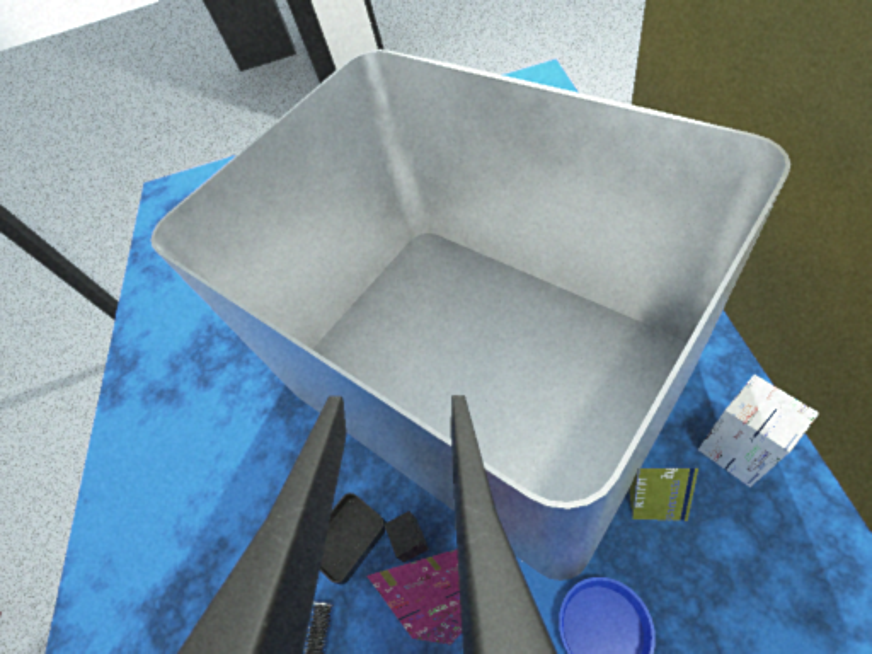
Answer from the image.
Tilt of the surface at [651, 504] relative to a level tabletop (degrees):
68
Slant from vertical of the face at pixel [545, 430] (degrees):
90
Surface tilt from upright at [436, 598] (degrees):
23
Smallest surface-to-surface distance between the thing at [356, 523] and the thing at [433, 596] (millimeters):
61
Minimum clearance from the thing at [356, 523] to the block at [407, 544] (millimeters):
6
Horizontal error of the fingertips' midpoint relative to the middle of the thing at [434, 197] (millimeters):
218
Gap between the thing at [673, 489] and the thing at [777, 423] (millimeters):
43
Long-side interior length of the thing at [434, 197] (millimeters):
388
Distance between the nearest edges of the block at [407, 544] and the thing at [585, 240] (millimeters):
27
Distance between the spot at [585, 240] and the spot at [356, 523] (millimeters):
371
